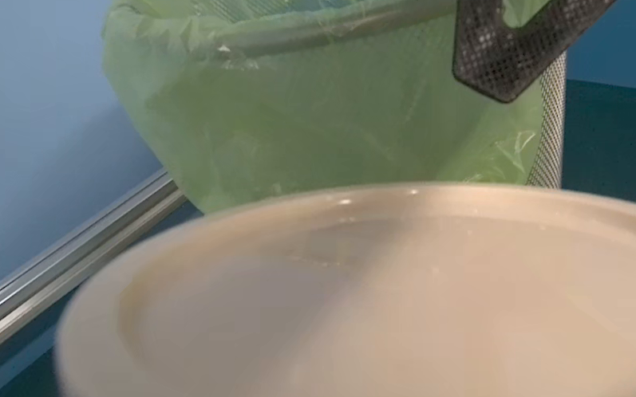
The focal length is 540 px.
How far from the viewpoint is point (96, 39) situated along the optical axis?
0.521 m

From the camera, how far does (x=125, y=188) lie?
576 mm

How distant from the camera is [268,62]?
212mm

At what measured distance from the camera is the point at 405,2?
19.6 centimetres

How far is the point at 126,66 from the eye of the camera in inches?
10.13

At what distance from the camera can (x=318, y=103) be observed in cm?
21.8

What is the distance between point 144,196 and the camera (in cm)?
56.1

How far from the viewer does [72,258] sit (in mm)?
529

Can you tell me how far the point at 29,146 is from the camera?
0.511 m
